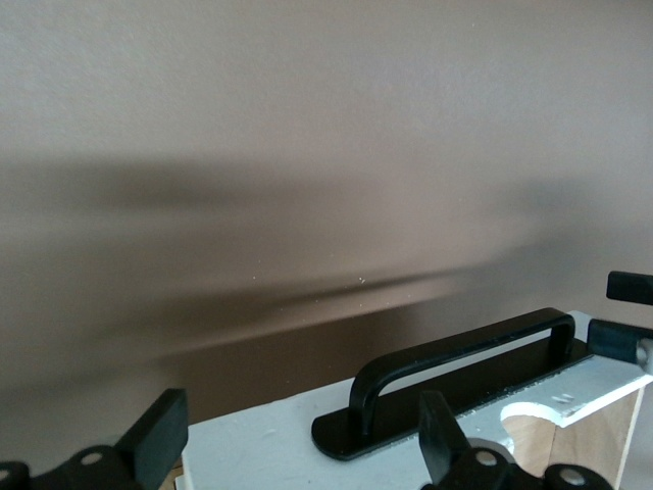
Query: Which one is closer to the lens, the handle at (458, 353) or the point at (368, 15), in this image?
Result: the handle at (458, 353)
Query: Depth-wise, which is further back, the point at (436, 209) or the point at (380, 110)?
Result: the point at (436, 209)
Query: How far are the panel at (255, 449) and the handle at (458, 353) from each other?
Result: approx. 125 millimetres
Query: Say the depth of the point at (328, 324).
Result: approx. 359 millimetres
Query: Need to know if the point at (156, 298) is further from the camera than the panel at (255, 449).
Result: yep
